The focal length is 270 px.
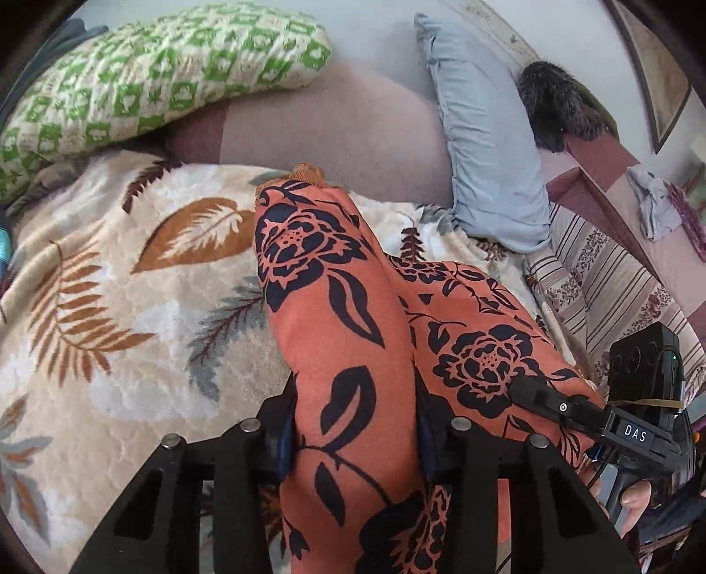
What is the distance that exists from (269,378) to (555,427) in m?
0.224

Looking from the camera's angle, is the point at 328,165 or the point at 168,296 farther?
the point at 328,165

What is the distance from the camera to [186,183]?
0.284 meters

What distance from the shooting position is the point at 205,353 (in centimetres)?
20.6

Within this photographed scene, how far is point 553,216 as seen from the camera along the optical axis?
62.4 cm

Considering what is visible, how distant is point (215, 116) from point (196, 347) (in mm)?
326

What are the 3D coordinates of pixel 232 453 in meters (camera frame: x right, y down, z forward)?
(-0.034, 0.042, 0.063)

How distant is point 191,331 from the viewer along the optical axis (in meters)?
0.209

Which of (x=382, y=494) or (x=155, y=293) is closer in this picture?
(x=382, y=494)

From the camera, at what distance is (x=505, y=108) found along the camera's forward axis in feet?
1.370

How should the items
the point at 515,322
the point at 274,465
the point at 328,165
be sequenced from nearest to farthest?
the point at 274,465 < the point at 515,322 < the point at 328,165

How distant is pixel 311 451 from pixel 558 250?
850 millimetres

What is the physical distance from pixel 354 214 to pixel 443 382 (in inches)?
4.94

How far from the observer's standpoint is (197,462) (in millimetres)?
63

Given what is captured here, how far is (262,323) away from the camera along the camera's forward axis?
246mm

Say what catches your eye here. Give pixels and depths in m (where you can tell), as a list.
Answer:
- green-and-white pillow [146,75]
- orange floral garment [336,318]: 0.104 m
- cream leaf-patterned blanket [133,274]: 0.204 m
- pale blue pillow [481,146]: 0.393 m

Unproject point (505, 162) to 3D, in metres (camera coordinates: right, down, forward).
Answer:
(0.298, -0.274, 0.410)

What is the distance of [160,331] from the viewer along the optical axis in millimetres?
194
